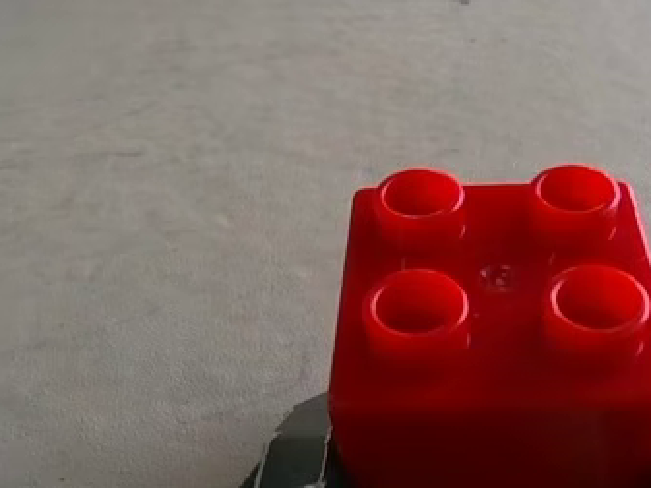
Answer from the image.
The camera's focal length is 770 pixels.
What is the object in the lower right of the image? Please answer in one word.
Brick
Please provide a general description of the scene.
A glossy red toy building brick with four round, hollow studs on its top occupies the lower right of the view. A dark object is partly visible beside it at the bottom edge. The background is a plain, greyish, lightly textured surface.
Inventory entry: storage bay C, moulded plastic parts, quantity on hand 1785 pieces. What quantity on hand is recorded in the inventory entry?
1785 pieces
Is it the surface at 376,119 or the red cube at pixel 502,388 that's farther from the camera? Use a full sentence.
Out of the surface at 376,119 and the red cube at pixel 502,388, the one further from the camera is the surface at 376,119.
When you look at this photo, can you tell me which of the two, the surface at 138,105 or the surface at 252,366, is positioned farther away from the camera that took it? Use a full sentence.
Ranking the surface at 138,105 and the surface at 252,366 by depth, the farther comes out as the surface at 138,105.
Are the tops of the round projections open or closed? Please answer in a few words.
Open and hollow
